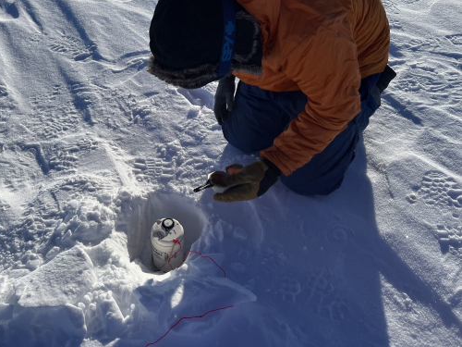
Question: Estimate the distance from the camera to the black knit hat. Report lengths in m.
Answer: 1.13

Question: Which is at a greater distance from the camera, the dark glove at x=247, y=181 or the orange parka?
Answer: dark glove

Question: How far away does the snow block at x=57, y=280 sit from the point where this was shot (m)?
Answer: 1.41

